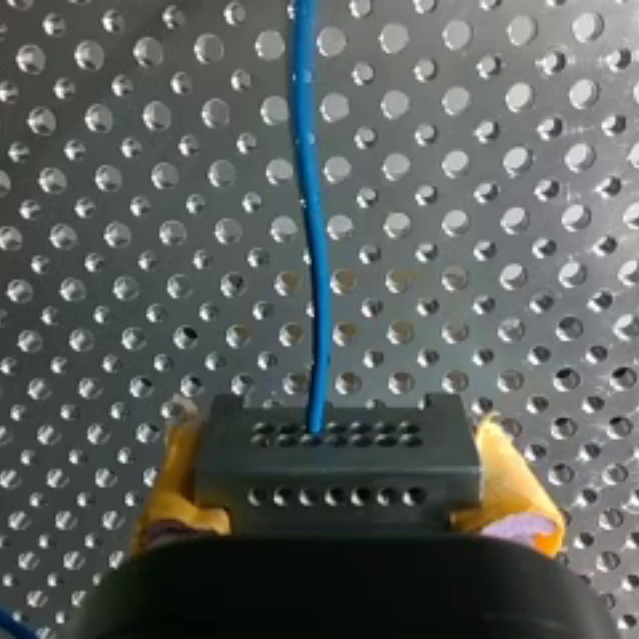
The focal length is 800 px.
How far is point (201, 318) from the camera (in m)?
0.30
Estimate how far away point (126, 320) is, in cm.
29.9
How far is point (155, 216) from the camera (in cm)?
28.3
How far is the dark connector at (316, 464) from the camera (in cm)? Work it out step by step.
True size ≈ 4.5 cm
Opposite edges: (193, 464), (480, 464)
Size in pixels = 480 − 193 = 287 px
Depth = focal length × true size / size in pixels = 800 × 4.5 / 287 = 12.5 cm
